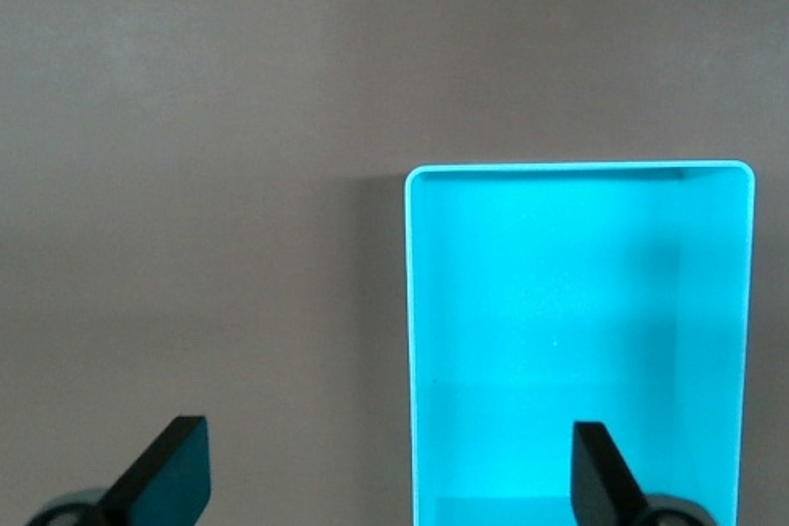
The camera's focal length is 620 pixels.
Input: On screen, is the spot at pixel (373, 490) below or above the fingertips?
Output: below
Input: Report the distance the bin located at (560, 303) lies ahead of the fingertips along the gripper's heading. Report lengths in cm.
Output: 36.7 cm
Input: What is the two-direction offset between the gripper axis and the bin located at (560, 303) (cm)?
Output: right 12.1 cm, then down 6.6 cm
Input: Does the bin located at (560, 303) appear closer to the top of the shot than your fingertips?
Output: yes
